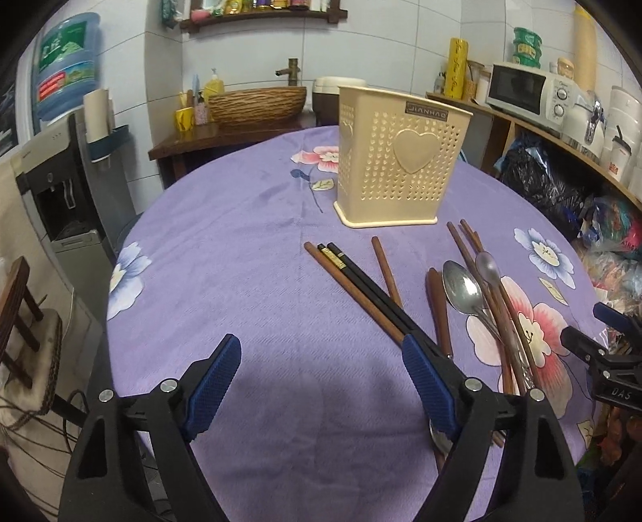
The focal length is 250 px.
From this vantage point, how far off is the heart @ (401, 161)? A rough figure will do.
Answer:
Somewhere near 23 cm.
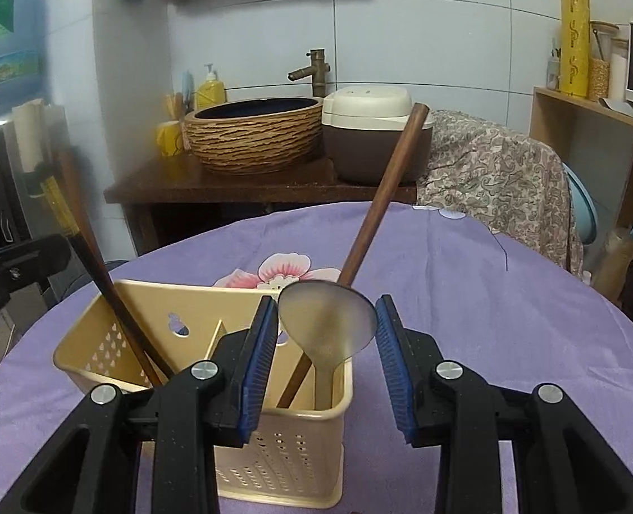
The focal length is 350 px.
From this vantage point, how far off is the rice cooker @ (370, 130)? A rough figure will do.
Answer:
Somewhere near 61 cm.
